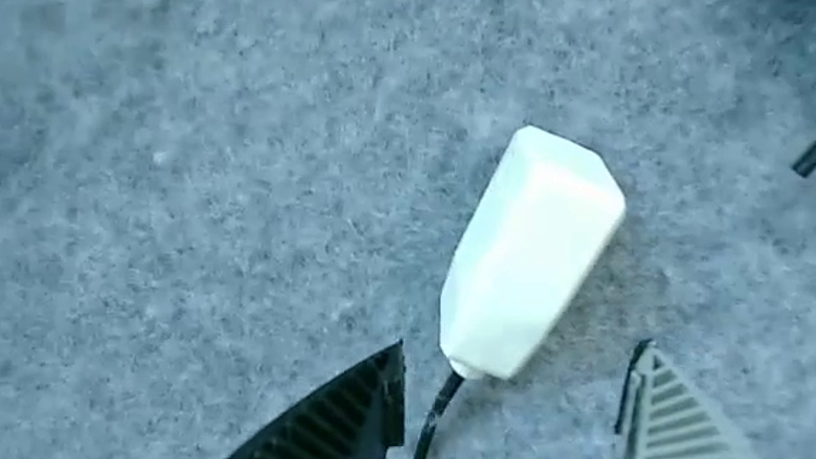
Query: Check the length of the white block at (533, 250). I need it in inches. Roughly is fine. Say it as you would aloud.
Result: two inches
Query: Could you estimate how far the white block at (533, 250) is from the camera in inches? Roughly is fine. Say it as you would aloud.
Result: five inches
